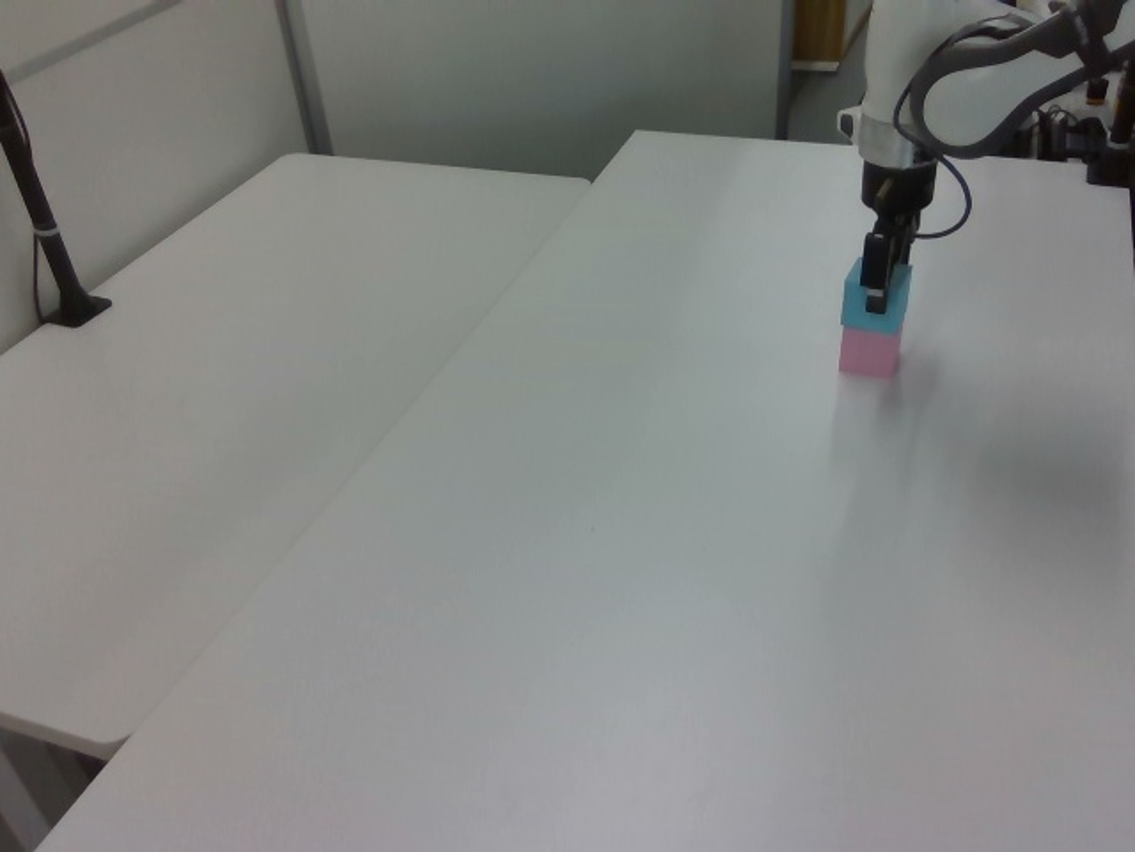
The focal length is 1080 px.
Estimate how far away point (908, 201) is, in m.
1.136
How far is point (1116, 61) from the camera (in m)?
0.887
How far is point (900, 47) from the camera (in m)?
1.037
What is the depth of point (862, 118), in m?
1.116
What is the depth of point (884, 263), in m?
1.148
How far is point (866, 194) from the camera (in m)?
1.161
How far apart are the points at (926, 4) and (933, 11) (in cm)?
1.0
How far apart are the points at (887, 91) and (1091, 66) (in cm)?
21.4
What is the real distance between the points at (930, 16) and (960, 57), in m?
0.091
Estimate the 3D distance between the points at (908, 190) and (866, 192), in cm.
4.8
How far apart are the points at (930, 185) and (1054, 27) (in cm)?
25.4
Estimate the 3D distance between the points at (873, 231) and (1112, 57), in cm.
33.2
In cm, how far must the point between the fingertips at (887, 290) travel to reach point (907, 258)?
4.9
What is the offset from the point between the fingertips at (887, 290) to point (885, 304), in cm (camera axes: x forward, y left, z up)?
-4.5, 1.5, -2.1
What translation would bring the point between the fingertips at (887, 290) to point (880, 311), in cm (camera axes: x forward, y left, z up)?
-4.3, 2.0, -2.9
